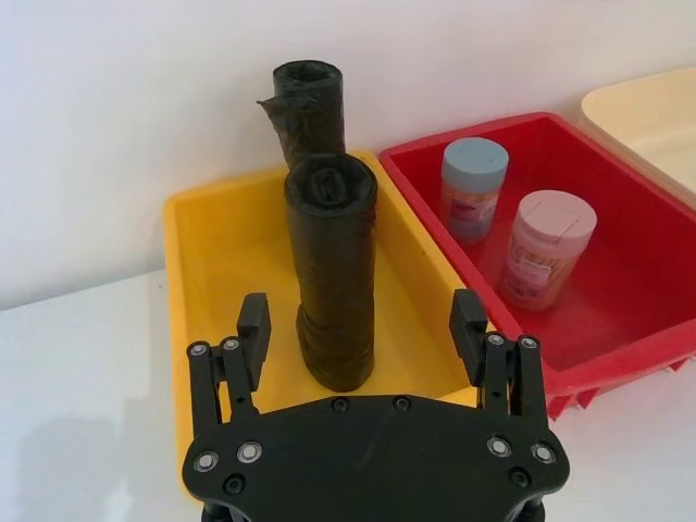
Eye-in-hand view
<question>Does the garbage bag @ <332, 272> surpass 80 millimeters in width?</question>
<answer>nope</answer>
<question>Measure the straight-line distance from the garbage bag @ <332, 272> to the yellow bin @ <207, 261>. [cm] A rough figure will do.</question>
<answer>It's about 22 centimeters.</answer>
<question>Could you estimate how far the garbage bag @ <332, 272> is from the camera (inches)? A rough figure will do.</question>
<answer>8 inches, roughly.</answer>
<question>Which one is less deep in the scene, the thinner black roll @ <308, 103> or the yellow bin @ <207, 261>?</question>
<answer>The thinner black roll.</answer>
